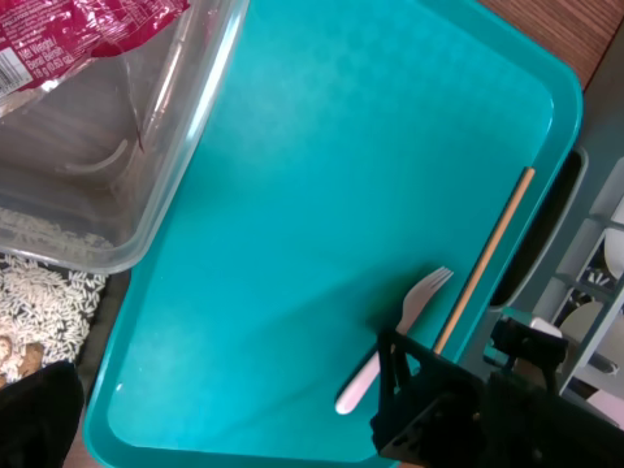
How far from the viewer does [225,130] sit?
0.902 feet

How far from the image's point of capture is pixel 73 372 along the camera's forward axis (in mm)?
90

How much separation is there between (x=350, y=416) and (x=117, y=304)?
0.785 feet

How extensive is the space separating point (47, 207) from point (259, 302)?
16.0cm

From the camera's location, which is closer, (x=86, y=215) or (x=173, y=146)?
(x=173, y=146)

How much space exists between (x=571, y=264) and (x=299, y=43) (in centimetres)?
27.4

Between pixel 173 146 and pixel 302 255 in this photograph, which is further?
pixel 302 255

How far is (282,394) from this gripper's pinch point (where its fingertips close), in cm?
28.5

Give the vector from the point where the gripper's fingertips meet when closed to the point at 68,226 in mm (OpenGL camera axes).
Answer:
(-111, 38, -102)

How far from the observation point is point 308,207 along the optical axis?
0.314 m

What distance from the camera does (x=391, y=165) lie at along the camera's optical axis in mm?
329

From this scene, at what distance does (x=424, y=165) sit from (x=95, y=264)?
0.835 feet

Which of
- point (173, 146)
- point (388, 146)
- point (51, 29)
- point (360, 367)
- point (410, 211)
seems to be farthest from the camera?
point (360, 367)

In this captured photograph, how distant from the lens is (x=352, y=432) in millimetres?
404

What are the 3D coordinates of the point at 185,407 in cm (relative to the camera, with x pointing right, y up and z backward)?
(-10.1, -13.8, -32.8)

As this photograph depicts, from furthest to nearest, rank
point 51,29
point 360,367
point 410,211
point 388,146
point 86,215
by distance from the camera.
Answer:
point 360,367 → point 410,211 → point 388,146 → point 86,215 → point 51,29

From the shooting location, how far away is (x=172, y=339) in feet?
1.005

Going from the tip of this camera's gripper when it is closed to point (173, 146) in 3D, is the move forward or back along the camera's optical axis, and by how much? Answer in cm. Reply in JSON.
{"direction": "forward", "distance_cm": 7.6}

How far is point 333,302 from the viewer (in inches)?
13.75

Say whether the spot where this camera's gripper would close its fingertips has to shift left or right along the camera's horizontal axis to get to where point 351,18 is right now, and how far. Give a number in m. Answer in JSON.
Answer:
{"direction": "right", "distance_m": 0.033}

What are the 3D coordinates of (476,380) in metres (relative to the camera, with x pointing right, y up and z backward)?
(0.109, -0.097, -0.287)

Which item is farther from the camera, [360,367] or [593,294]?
[360,367]

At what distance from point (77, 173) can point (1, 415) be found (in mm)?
215

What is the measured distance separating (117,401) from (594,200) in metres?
0.398

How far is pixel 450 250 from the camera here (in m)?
0.377

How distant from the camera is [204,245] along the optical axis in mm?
294

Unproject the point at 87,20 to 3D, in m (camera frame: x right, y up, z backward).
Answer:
(-0.112, 0.107, -0.203)
